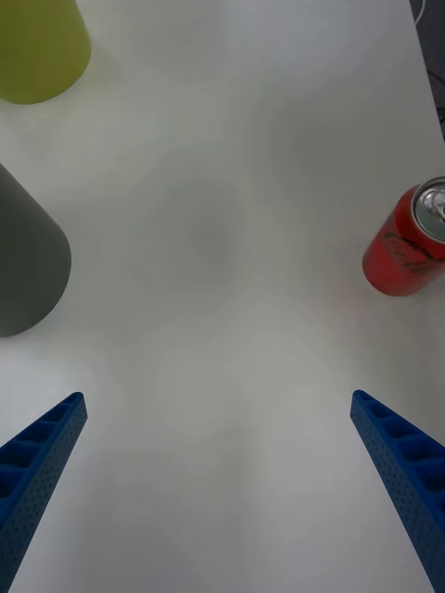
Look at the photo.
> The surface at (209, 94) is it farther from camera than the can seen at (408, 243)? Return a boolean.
true
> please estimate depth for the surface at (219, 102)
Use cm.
Looks like 46 centimeters.
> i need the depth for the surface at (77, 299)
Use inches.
It's 16 inches away.
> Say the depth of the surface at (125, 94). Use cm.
The depth is 48 centimeters.
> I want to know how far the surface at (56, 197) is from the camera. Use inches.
Maybe 18 inches.
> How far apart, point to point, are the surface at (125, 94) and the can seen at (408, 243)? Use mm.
Estimated: 407 millimeters.
